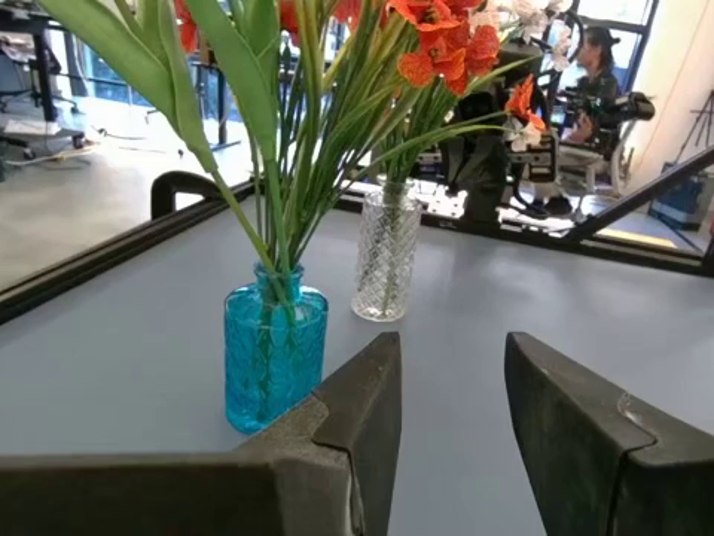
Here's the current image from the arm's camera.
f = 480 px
What is the separation between the fingertips and the blue vase, in centimetres? Number only. 20.3
